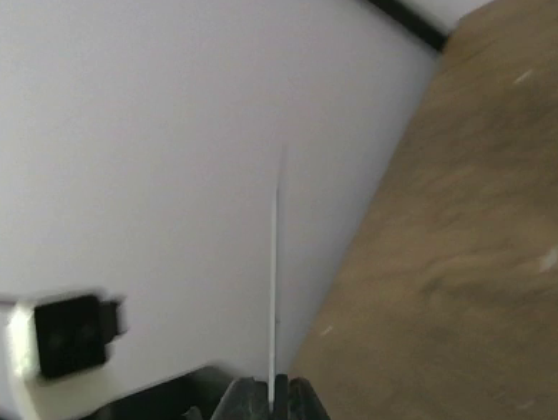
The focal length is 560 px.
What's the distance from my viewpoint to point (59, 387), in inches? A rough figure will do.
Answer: 11
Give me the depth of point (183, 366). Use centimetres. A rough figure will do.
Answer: 75
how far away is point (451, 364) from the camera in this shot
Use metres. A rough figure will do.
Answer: 0.48
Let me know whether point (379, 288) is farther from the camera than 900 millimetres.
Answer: No.
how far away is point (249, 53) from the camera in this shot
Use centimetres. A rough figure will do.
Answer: 79
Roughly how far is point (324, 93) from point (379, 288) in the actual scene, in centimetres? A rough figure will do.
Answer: 33
